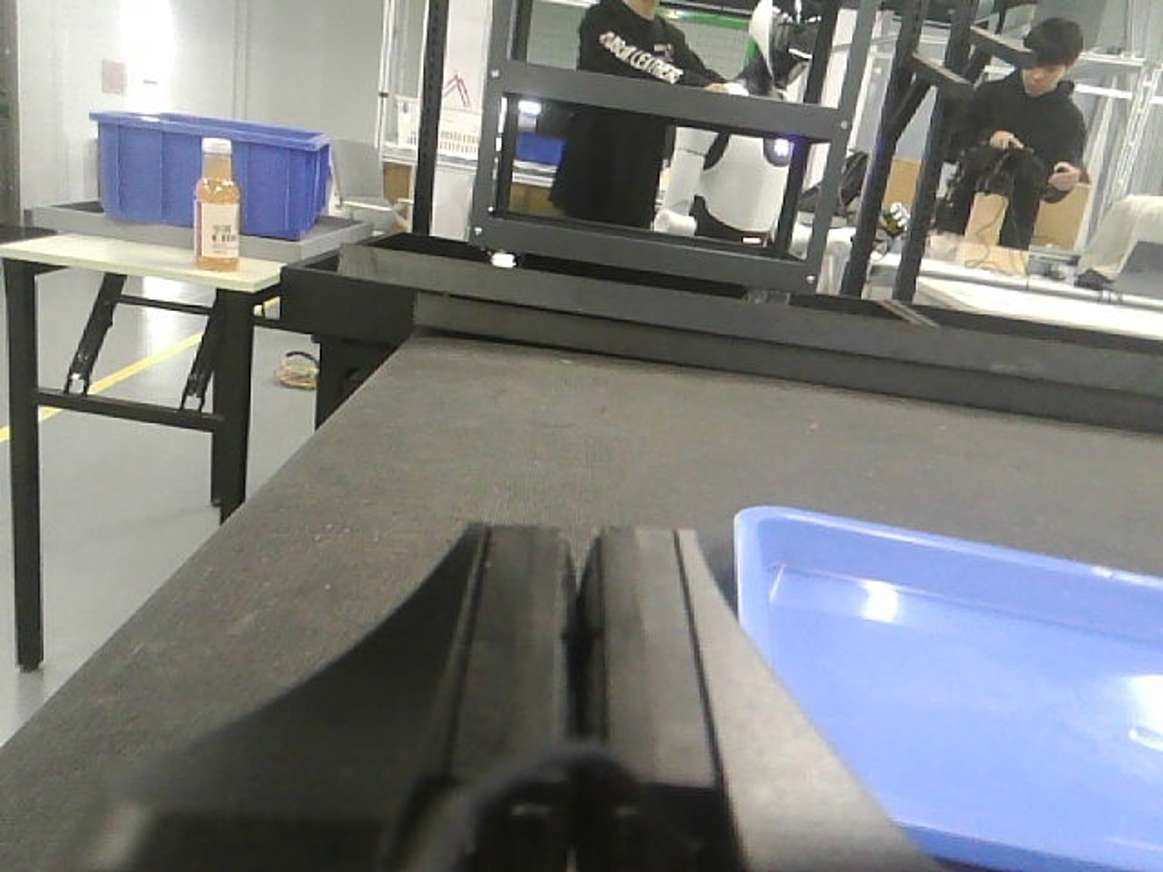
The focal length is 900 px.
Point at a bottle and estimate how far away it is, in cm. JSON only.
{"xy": [215, 191], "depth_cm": 129.4}
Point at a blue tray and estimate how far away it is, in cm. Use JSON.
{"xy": [984, 680], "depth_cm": 45.2}
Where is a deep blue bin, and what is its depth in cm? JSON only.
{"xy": [151, 153], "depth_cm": 143.3}
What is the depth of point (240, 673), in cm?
37.2
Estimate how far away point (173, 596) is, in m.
0.420
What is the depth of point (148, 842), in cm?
5.3
